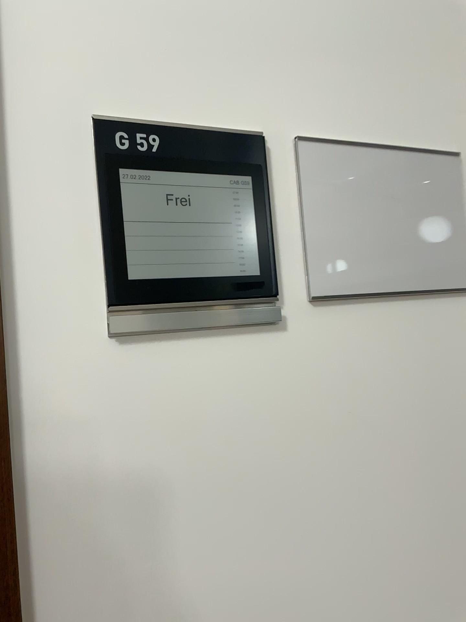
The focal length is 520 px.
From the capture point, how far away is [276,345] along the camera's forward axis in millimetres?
643

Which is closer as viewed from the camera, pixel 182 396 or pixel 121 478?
pixel 121 478

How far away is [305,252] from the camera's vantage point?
678 mm

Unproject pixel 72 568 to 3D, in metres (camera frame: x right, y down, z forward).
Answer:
(-0.16, 0.26, 0.52)

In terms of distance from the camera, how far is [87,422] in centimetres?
54

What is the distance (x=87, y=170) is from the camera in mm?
558

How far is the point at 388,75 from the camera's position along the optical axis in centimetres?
77

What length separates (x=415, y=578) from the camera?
708 mm

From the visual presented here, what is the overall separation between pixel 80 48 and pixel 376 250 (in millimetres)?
448

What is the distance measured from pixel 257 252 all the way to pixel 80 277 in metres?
0.21

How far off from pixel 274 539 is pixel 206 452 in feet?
0.46

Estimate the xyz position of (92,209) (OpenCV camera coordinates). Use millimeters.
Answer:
(-149, -102, 554)

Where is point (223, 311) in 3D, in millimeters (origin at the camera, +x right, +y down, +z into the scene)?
(-10, 8, 611)

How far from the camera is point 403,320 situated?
28.9 inches

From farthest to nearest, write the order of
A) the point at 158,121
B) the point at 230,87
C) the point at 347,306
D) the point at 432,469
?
the point at 432,469 → the point at 347,306 → the point at 230,87 → the point at 158,121

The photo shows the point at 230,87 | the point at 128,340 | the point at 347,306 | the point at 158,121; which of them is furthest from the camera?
the point at 347,306

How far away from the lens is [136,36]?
598 mm

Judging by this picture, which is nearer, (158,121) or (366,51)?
(158,121)

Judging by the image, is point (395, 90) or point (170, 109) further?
point (395, 90)

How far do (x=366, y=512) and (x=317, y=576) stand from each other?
0.34ft

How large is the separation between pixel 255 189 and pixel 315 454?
0.34 meters

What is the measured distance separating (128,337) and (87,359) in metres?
0.05

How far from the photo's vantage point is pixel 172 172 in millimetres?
589
